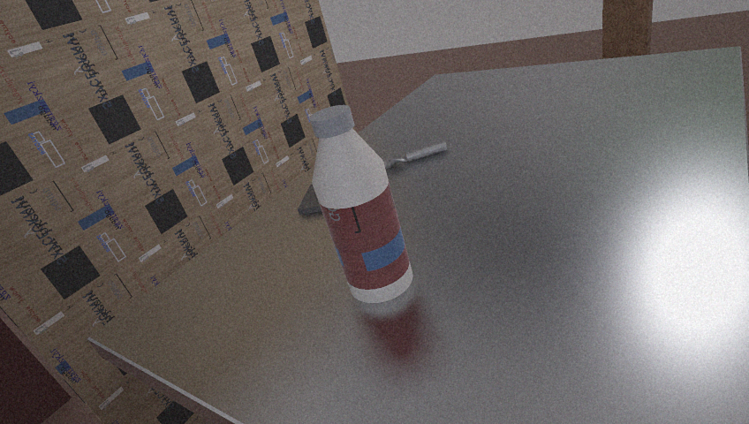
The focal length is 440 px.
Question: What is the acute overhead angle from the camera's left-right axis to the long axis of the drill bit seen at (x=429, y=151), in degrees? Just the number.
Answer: 11

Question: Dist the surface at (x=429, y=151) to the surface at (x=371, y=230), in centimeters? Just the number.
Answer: 28.1

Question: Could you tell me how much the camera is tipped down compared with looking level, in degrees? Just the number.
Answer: 29

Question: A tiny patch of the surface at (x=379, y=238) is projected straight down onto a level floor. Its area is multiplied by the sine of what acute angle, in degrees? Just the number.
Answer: 0

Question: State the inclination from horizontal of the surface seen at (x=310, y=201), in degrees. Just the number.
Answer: 0

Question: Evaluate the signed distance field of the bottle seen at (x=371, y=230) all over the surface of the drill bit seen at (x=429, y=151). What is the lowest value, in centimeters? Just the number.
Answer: 19.3

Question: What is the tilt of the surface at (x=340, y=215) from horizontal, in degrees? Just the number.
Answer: 90

